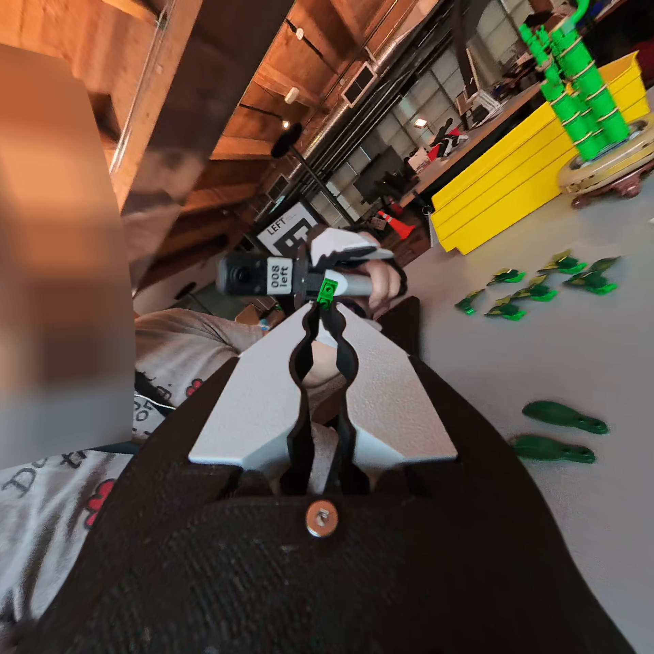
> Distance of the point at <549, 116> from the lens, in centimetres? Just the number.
51.5
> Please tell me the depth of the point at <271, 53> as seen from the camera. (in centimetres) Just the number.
403.6
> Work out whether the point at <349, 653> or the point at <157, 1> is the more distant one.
point at <157, 1>
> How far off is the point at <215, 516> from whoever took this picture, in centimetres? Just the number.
5.0
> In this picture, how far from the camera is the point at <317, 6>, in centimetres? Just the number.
391.1
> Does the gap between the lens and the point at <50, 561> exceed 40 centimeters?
nope
